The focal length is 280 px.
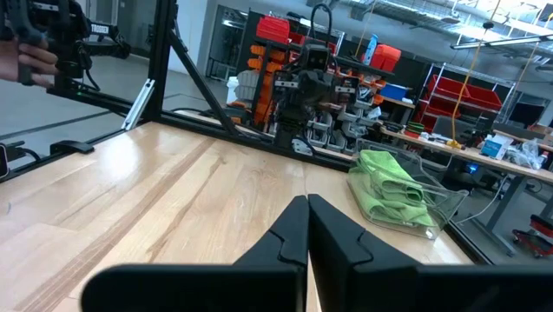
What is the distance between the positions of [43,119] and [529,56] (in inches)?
255.20

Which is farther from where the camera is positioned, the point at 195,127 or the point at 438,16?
the point at 438,16

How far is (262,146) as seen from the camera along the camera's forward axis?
76.1 centimetres

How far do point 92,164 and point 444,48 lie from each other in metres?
5.47

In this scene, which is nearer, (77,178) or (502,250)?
(77,178)

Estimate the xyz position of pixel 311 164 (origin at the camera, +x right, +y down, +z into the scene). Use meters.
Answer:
(0.094, 0.024, 0.762)

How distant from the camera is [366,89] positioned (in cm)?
228.1

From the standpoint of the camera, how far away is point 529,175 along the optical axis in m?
2.35

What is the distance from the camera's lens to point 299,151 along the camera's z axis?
0.78 metres

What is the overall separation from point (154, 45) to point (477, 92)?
499.1 cm

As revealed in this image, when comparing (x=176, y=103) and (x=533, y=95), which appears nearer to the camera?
(x=176, y=103)

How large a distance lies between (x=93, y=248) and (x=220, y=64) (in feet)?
16.53

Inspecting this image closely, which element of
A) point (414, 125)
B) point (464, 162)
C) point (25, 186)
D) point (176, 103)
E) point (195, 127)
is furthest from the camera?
point (176, 103)

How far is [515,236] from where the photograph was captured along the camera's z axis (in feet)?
9.29

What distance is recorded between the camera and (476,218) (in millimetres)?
2961

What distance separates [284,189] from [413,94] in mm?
4736

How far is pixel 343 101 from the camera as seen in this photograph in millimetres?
609

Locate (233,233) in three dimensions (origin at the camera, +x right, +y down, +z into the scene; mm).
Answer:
(-59, 108, 392)

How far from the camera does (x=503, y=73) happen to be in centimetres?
455.8

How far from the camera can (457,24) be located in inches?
174.90

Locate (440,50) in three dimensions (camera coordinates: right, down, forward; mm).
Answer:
(2718, -1740, 4621)

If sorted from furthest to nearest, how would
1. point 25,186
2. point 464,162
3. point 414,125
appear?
point 464,162 > point 414,125 > point 25,186

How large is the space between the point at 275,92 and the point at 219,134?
243 millimetres
